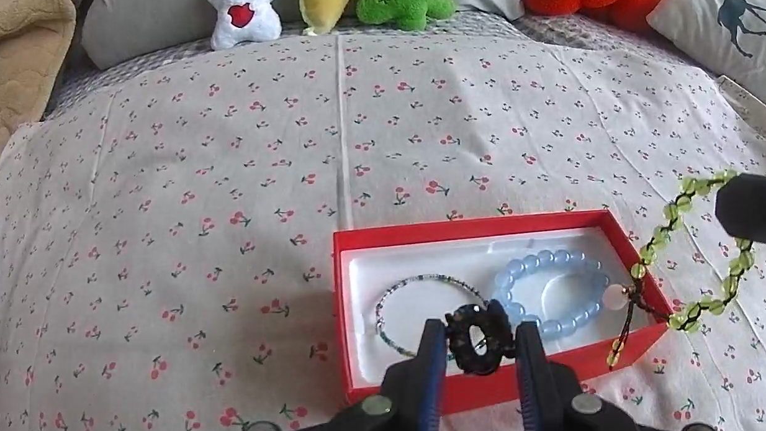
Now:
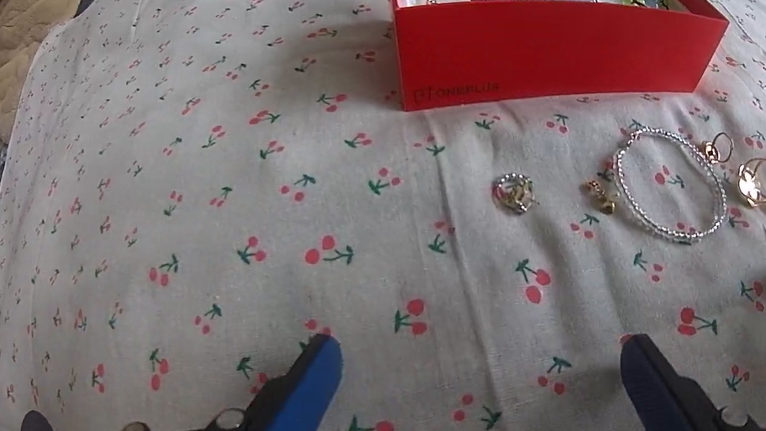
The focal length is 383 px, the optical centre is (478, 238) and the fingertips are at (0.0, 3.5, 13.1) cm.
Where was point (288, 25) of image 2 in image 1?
[241, 278]
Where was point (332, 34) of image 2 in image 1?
[285, 312]
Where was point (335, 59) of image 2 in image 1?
[290, 353]
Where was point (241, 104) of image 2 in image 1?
[207, 389]
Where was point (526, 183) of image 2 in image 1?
out of view
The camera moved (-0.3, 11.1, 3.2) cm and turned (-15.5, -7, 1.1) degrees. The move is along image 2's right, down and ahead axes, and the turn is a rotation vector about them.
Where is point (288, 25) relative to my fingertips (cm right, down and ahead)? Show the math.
Same point in image 1: (241, 278)
Lens distortion: too large to triangulate
Depth by eye ≈ 20.6 cm
Right of the camera ≈ -12.8 cm
Down from the camera ≈ -14.3 cm
Offset = (right, down, depth) − fingertips = (-12.8, -14.3, 20.6) − (0.0, 3.5, 13.1) = (-12.8, -17.8, 7.5) cm
If I closed now, would that point be between the fingertips? no
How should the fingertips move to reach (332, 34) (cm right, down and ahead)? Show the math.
Same point in image 1: (285, 312)
Lens distortion: too large to triangulate
Depth by eye ≈ 19.7 cm
Right of the camera ≈ -8.9 cm
Down from the camera ≈ -12.4 cm
Offset = (right, down, depth) − fingertips = (-8.9, -12.4, 19.7) − (0.0, 3.5, 13.1) = (-8.9, -15.9, 6.6) cm
If I closed now, would that point be between the fingertips? no
